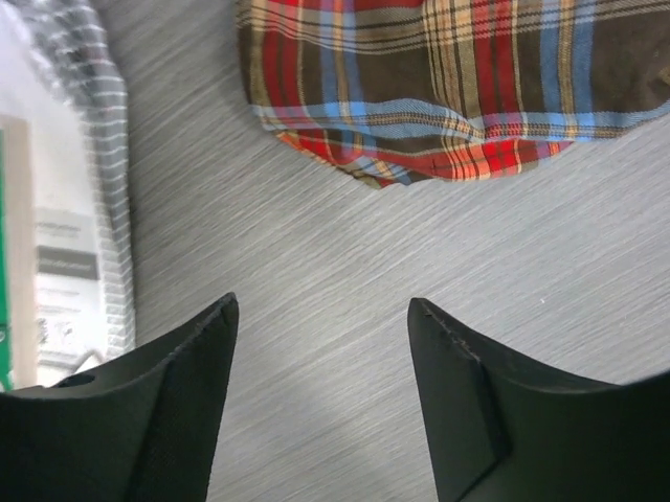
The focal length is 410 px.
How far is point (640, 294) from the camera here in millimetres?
305

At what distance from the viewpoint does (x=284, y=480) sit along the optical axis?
0.35 m

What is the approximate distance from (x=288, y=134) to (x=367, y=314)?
0.458 feet

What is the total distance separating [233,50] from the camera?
23.9 cm

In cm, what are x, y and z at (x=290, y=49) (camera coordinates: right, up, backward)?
(-2.4, 10.7, -21.4)

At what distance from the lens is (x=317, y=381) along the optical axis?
320 millimetres

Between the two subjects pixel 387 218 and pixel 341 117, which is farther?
pixel 387 218

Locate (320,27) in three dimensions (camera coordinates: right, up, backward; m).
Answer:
(-0.008, 0.125, -0.226)

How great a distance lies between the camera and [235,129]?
0.25 meters

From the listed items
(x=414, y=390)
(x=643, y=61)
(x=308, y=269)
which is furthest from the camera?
(x=414, y=390)

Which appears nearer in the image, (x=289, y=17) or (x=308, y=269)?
(x=289, y=17)

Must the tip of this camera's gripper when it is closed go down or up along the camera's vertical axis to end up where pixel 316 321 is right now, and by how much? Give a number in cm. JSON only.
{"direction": "down", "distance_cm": 3.2}

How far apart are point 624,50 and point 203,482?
9.38 inches

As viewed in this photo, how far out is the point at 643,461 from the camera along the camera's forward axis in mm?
46

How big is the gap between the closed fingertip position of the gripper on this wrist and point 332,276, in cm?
14.1

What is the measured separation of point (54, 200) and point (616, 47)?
302 millimetres

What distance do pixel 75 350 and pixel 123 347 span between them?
1.30 inches

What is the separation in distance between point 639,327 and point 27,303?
0.43 metres

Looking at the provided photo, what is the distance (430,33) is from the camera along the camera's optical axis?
21.4cm

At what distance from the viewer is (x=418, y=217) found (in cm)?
27.8

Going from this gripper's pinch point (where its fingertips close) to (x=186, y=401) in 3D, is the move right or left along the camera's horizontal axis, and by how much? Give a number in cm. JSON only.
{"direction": "left", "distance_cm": 3.1}

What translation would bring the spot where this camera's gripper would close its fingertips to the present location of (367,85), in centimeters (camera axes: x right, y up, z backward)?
(2.0, 10.6, -6.5)

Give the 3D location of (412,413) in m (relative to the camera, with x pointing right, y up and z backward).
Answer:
(0.063, -0.131, -0.335)

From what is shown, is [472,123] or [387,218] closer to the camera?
[472,123]

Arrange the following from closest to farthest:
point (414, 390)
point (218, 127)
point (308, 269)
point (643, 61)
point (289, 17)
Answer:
1. point (643, 61)
2. point (289, 17)
3. point (218, 127)
4. point (308, 269)
5. point (414, 390)

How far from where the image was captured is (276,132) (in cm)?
24.2

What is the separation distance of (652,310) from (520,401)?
324 millimetres
